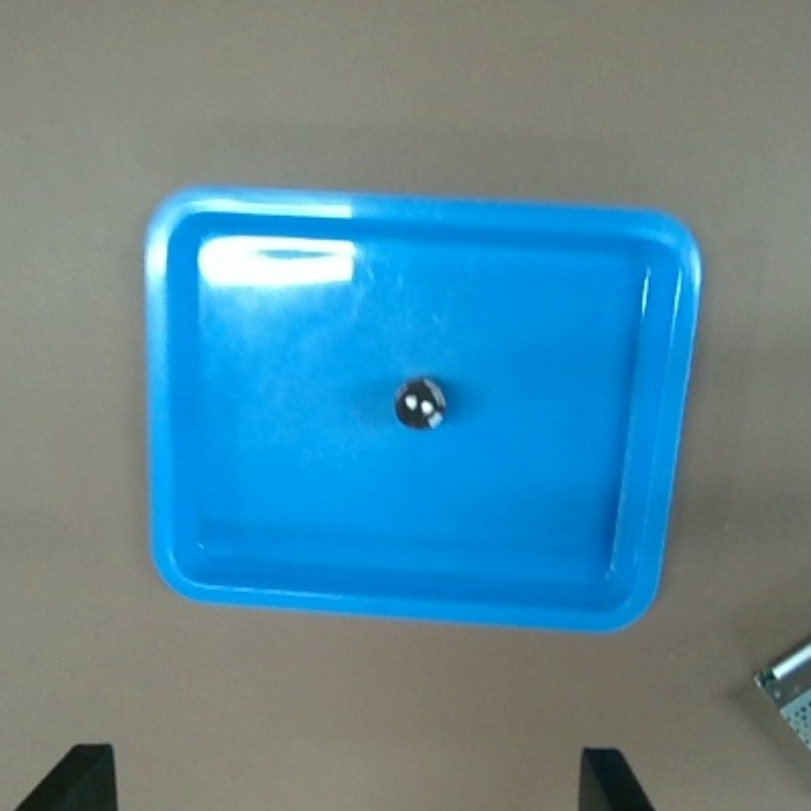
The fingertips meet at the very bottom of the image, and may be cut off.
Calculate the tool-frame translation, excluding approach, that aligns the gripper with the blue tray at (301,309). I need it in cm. left: 5.1 cm; up: 14.9 cm
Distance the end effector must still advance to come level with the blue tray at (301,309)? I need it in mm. 357 mm
